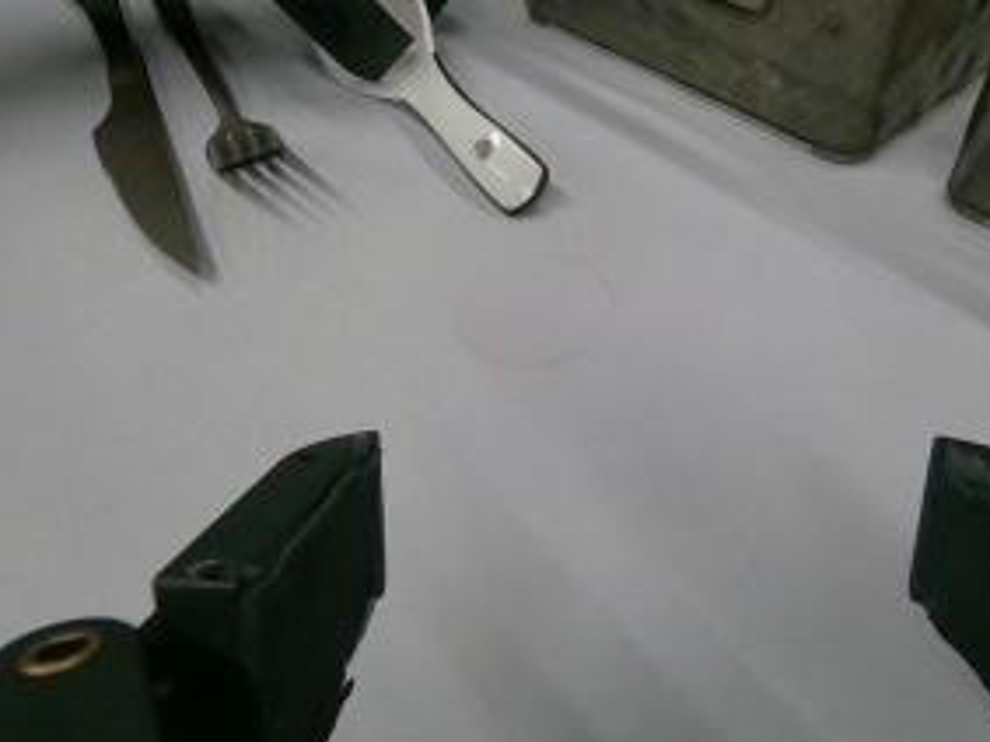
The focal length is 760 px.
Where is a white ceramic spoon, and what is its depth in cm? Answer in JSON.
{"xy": [505, 166], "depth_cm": 21.7}
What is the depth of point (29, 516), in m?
0.16
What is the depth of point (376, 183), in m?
0.23
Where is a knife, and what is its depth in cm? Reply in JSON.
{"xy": [134, 145], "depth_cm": 25.0}
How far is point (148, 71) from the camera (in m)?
0.28
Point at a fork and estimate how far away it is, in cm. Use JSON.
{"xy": [246, 145], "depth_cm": 24.2}
